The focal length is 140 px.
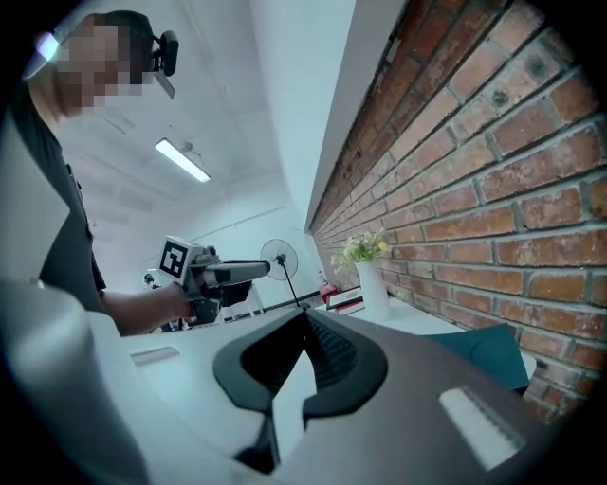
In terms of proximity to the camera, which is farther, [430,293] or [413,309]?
[413,309]

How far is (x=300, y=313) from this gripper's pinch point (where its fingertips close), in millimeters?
10

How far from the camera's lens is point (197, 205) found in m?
3.159

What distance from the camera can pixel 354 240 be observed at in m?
0.456

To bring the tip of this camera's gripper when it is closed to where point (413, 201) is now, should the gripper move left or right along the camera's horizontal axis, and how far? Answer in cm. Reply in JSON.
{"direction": "right", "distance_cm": 30.8}

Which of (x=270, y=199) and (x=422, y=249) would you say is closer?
(x=422, y=249)

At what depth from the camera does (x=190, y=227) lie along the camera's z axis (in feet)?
10.253

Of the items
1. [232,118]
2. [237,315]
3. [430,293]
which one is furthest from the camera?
[237,315]

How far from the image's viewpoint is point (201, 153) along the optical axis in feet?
6.647

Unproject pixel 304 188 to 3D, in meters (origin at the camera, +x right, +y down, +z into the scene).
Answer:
(-0.003, -0.418, 1.112)

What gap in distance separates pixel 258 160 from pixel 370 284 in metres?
3.311

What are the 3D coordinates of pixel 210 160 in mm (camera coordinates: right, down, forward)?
(-1872, -1562, 2295)

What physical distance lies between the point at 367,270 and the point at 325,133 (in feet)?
1.600

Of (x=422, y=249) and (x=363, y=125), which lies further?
(x=363, y=125)

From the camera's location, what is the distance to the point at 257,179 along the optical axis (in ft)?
10.676

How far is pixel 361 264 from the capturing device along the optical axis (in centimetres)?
47.4

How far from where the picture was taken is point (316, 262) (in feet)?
10.271

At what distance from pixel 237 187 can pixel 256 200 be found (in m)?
0.637

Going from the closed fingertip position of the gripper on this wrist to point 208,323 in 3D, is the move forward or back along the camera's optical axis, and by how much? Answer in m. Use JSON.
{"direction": "forward", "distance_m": 0.100}

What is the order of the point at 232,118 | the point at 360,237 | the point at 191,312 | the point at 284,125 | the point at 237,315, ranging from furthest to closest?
the point at 237,315, the point at 232,118, the point at 284,125, the point at 360,237, the point at 191,312

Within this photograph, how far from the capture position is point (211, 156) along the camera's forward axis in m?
2.219

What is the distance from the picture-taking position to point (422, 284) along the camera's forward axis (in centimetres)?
37.8

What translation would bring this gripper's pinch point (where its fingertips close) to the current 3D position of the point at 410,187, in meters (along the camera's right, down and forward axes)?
(0.297, -0.199, 0.224)

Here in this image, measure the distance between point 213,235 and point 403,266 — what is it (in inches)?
146.58

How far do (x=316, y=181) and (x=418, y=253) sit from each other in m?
0.624

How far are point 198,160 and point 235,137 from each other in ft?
2.764

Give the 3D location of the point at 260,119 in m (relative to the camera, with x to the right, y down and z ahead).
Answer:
(-0.717, -1.917, 1.829)
